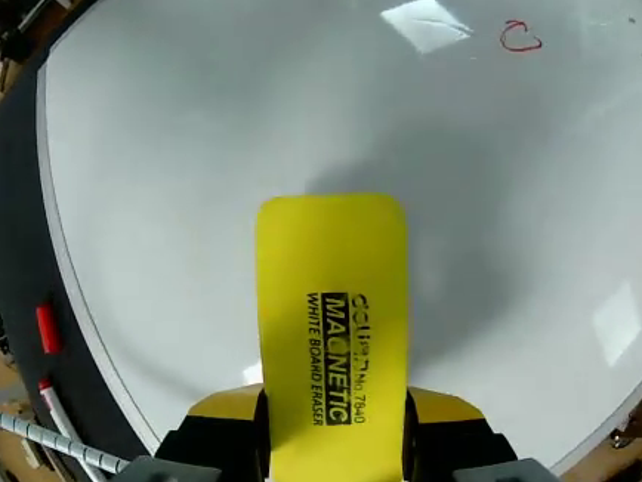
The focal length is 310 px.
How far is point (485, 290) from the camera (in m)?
0.14
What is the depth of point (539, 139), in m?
0.14
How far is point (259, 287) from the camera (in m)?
0.09
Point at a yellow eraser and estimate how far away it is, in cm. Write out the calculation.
Location: (330, 252)
Opposite edges: (261, 345), (407, 341)
Size in the image = √((407 − 261)² + (345 − 341)²) = 146 px
Physical size ≈ 4.3 cm
Depth = focal length × physical size ÷ size in the image = 310 × 4.3 ÷ 146 = 9.1 cm
